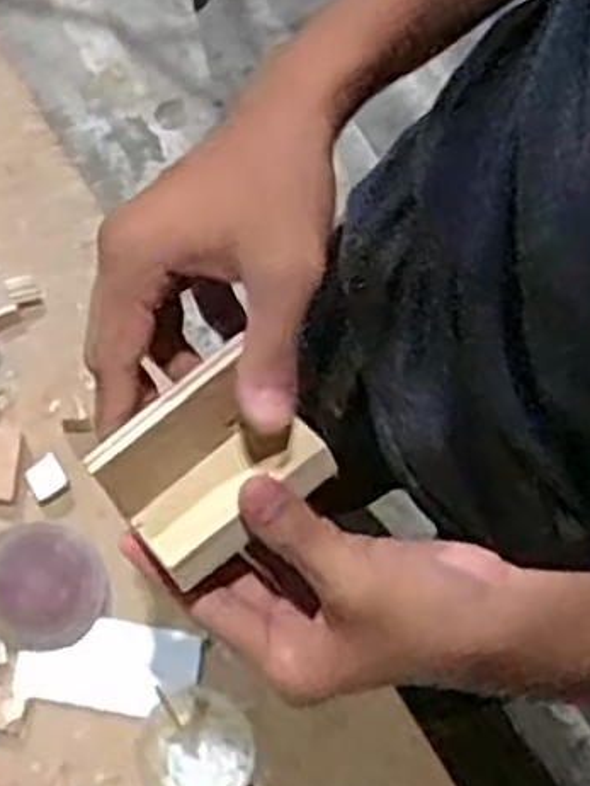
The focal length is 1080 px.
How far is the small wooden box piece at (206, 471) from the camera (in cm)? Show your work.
Edges: (148, 554), (308, 425)
True size ≈ 8.1 cm
Apparent size = √((308 - 148)² + (554 - 425)²) = 206 px
Depth = focal length · true size / apparent size = 1080 · 8.1 / 206 = 42.5 cm
